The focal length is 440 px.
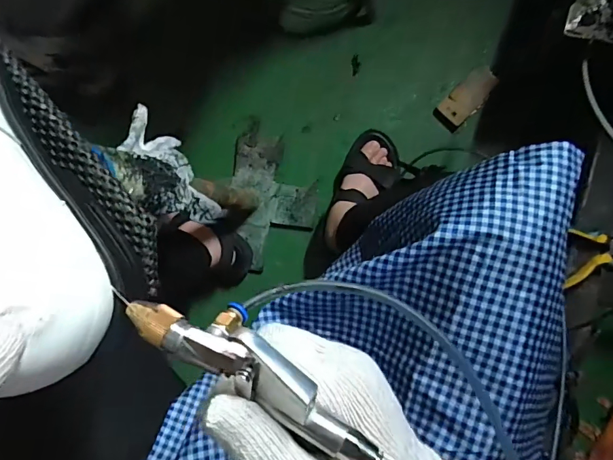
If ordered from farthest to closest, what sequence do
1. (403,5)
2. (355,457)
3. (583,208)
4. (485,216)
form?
(403,5)
(583,208)
(485,216)
(355,457)

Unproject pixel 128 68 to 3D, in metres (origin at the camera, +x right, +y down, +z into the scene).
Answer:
(-0.371, -0.337, 0.916)

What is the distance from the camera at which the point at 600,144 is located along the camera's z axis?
663mm

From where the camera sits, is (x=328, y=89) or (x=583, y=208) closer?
(x=583, y=208)

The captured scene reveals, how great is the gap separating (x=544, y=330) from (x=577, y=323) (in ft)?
1.22

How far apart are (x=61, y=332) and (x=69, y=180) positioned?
93 millimetres

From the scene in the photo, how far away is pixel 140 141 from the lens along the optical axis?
0.46m

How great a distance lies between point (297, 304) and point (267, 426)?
274 mm

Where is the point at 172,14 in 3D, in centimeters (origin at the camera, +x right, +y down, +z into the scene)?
(-27.7, -44.5, 90.6)

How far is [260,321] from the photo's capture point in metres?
0.46

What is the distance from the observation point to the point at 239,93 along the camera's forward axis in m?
0.92

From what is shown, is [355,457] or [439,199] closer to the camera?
[355,457]

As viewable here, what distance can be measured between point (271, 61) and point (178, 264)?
1.481 ft

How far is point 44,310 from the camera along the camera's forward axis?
0.16 meters

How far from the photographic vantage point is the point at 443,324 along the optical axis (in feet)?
1.28

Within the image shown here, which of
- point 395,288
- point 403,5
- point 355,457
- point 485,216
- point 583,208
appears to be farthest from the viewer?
point 403,5

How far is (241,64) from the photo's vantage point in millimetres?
914

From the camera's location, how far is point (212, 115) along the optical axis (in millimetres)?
940

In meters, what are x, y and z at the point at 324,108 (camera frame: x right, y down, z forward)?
(0.038, -0.250, 0.896)

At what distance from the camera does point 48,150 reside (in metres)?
0.23

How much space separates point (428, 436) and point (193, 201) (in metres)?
0.33

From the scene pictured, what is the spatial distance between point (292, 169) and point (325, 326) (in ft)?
1.55

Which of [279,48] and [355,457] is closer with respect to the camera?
[355,457]
